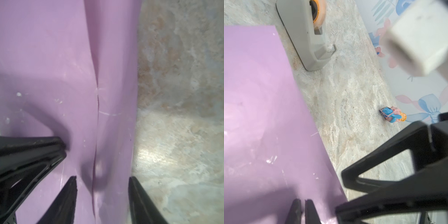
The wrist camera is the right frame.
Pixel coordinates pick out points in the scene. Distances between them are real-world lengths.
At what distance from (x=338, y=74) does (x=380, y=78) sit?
0.229m

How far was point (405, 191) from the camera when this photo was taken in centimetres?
8.4

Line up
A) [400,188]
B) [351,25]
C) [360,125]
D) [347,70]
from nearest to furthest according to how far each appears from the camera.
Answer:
[400,188] → [360,125] → [347,70] → [351,25]

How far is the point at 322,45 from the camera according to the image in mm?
243

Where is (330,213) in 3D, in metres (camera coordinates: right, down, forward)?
(-0.004, 0.070, 0.108)

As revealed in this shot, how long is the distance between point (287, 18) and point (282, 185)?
0.240m

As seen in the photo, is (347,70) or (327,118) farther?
(347,70)

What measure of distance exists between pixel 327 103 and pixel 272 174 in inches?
7.86

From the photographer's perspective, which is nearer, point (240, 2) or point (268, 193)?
point (268, 193)

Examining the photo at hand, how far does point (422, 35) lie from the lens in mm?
83

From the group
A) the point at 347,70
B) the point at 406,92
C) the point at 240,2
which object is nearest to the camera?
the point at 240,2

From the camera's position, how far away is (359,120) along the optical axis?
34.6 centimetres

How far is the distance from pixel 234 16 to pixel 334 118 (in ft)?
0.672

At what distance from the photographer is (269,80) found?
8.2cm

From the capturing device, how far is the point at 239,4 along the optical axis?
7.39 inches

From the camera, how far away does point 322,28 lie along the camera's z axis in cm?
26.1

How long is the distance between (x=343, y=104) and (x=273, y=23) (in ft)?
0.600

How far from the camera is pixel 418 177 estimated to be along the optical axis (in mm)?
88

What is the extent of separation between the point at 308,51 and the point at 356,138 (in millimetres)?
181

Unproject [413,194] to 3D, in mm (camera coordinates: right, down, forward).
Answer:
(37, 38, 81)

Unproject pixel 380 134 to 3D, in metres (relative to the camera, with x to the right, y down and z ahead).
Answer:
(0.105, 0.053, 0.403)

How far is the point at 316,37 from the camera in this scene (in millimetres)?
245

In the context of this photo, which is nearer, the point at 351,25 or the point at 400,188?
the point at 400,188
